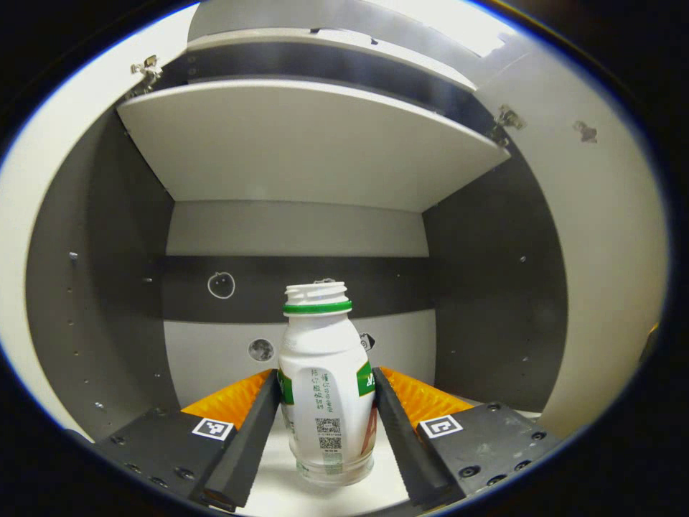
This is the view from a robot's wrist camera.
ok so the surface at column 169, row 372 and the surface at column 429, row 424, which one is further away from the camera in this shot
The surface at column 169, row 372
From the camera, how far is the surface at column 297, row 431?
9.2 centimeters
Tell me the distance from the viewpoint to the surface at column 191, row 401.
26.2 centimeters
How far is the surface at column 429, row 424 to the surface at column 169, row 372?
40.8 centimeters
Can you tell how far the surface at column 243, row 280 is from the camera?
34.6 centimeters
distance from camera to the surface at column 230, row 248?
35.1 centimeters
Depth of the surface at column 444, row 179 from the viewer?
35.3 centimeters
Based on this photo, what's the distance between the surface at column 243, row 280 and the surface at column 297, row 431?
29.8 centimeters
